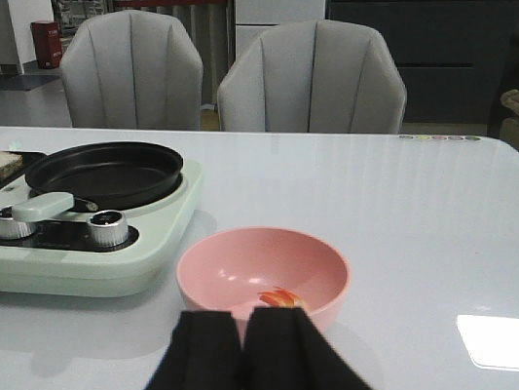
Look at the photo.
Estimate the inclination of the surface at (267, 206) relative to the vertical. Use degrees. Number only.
90
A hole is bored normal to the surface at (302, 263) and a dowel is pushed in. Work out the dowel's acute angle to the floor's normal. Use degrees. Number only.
65
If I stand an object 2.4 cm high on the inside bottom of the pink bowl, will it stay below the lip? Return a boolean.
True
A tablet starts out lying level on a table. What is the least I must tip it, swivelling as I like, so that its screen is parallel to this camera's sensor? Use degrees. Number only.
67
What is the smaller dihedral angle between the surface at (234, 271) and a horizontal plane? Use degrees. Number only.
61
